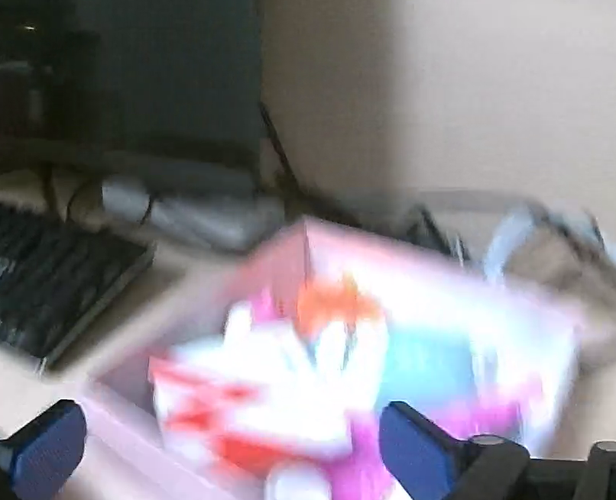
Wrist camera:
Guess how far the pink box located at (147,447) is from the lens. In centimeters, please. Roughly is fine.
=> About 23 centimeters.
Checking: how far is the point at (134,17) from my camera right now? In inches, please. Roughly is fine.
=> About 14 inches.
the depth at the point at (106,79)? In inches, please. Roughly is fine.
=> About 16 inches.
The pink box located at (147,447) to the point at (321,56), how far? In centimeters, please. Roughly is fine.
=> About 34 centimeters.
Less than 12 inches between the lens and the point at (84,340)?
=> No.
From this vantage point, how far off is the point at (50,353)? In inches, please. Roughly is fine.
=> About 14 inches.
